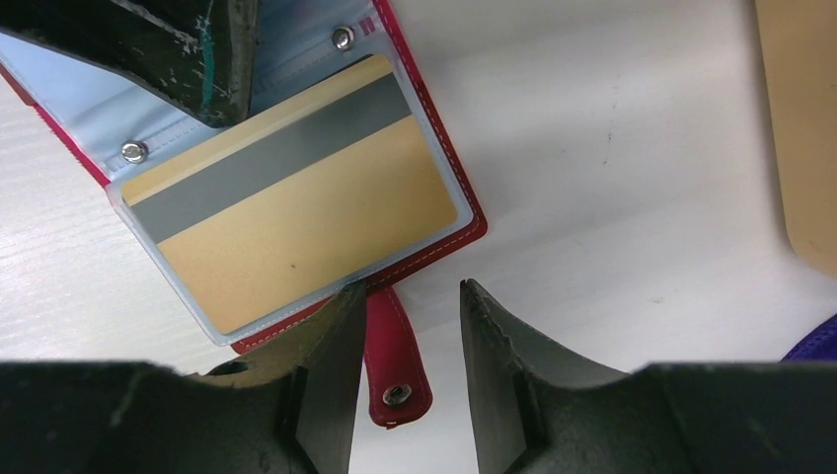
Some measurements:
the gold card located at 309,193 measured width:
5.5 cm.
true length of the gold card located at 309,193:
8.6 cm.
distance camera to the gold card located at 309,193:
12.7 cm.
